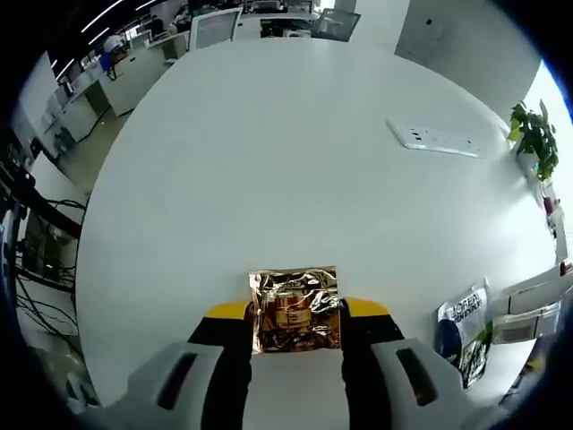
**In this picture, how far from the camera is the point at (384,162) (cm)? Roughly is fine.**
Estimated at 19 cm.

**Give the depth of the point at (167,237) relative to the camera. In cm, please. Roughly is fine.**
The camera is 14 cm from the point at (167,237).

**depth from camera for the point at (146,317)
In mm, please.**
Maybe 110 mm.

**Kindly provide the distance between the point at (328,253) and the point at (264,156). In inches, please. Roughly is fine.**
4 in

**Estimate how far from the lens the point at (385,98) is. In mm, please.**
Around 257 mm.

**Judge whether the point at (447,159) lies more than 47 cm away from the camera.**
No.

